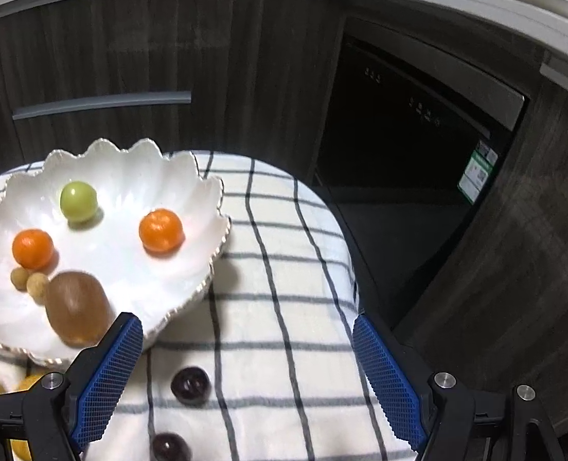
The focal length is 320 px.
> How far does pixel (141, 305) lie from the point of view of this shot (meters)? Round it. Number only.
0.26
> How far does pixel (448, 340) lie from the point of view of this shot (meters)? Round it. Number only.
0.46
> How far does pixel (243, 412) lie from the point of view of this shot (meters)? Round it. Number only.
0.22
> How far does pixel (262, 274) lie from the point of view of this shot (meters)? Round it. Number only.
0.32
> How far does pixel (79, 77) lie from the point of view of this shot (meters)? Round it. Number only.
0.67
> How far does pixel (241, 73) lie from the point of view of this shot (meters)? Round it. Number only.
0.80
